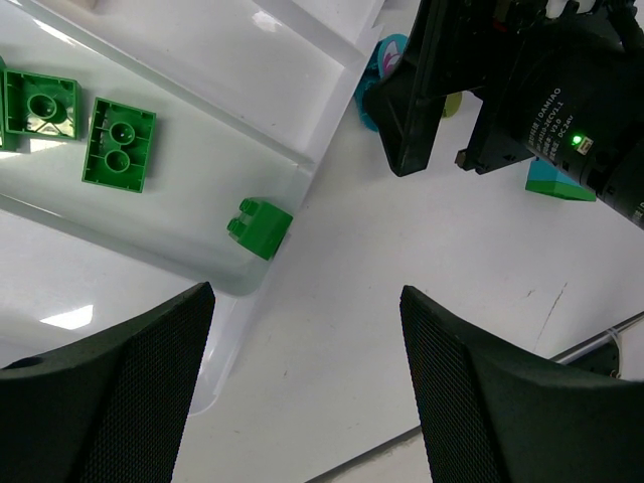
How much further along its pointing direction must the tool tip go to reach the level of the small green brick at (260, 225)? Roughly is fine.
Still 8 centimeters.

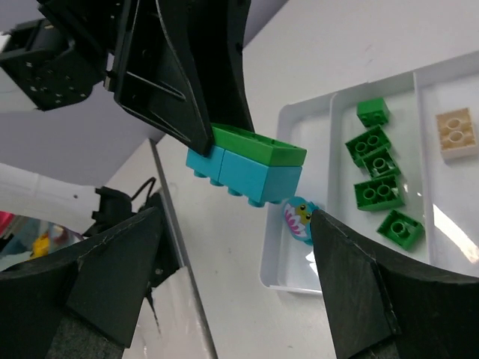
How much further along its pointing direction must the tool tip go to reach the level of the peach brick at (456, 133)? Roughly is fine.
Still 15 centimeters.

